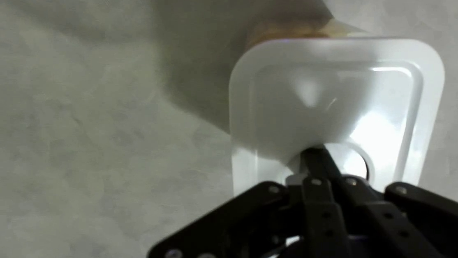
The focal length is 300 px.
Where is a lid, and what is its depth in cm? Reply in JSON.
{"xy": [284, 96], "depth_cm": 15.5}
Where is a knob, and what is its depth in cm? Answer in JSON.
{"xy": [349, 160], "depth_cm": 17.4}
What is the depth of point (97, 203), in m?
0.39
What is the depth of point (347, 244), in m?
0.09
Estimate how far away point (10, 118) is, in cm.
32.9
